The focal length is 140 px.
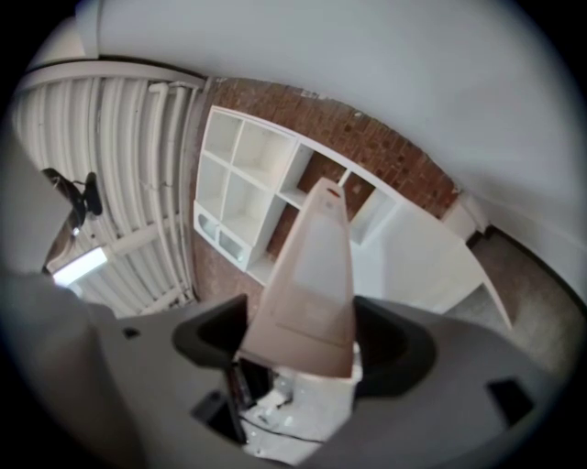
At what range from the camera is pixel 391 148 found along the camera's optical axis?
619mm

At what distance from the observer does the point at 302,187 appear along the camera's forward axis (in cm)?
93.7

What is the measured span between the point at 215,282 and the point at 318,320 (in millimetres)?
2850

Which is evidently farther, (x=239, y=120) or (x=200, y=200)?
(x=200, y=200)

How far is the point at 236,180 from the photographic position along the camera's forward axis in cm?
83.8

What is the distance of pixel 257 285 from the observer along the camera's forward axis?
1778mm

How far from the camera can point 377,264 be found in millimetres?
427

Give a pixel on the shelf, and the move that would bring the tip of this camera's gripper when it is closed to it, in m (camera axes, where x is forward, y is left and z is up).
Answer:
[244, 188], offset (0.858, 0.367, 0.367)

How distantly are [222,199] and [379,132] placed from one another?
4.293 ft

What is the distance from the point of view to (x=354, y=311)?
0.252 ft

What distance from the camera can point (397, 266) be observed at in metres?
0.321

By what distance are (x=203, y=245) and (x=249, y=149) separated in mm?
1842

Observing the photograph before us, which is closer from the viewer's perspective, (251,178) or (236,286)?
(251,178)

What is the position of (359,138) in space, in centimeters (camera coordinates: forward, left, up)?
(67.2, -37.9, 53.6)

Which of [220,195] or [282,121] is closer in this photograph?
[282,121]

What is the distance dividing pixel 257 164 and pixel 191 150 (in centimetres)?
113.9

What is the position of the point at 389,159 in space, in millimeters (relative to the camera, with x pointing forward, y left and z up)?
(648, -542, 406)

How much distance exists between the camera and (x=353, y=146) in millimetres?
704
